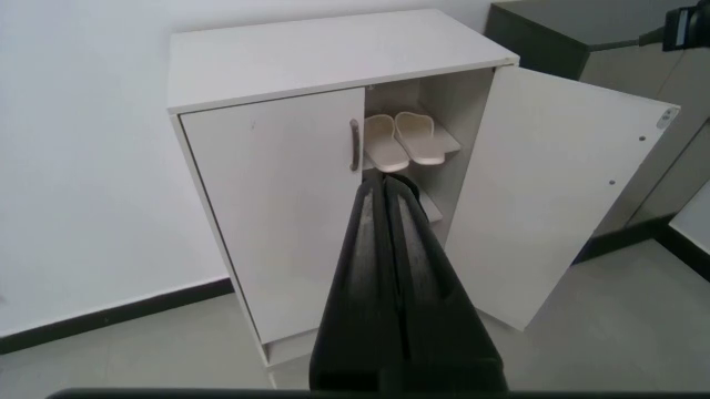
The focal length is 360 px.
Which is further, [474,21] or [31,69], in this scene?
[474,21]

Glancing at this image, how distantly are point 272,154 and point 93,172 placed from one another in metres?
0.492

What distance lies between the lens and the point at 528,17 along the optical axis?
0.740 metres

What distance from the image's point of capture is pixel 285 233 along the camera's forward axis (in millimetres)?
645

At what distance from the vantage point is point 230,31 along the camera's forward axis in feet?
2.074

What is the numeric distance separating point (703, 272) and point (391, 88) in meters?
1.410

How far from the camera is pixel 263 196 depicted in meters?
0.571

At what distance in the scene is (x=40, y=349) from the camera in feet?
3.372

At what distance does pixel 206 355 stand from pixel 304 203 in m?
0.691

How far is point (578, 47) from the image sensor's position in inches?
25.22

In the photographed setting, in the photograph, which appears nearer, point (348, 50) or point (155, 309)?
point (348, 50)

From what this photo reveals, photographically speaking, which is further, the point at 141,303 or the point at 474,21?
the point at 141,303

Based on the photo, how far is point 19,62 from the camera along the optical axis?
23.69 inches

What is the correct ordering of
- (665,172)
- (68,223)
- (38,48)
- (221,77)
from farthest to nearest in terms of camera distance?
(665,172) → (68,223) → (38,48) → (221,77)

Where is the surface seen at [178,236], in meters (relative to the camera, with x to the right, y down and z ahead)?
(-0.463, 0.086, 0.951)

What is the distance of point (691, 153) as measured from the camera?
1048 mm

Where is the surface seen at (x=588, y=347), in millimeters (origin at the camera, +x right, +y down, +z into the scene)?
(723, 442, 1102)

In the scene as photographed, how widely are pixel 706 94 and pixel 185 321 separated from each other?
1507mm

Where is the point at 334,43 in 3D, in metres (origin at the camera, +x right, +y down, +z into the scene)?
(-0.032, -0.262, 0.589)

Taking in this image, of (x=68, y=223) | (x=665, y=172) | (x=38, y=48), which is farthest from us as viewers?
(x=665, y=172)

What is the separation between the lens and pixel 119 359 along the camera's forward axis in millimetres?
1016

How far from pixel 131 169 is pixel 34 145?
0.164m

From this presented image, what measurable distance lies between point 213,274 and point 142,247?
22.4 cm
